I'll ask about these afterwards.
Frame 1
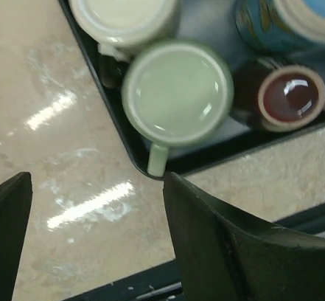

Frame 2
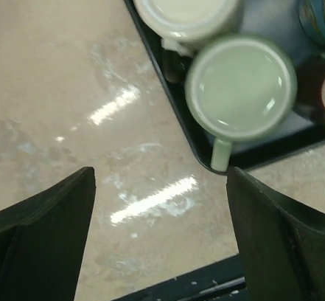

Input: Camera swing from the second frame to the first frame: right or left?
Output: right
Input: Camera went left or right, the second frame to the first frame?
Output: right
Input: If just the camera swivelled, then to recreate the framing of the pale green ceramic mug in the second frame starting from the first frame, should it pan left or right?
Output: left
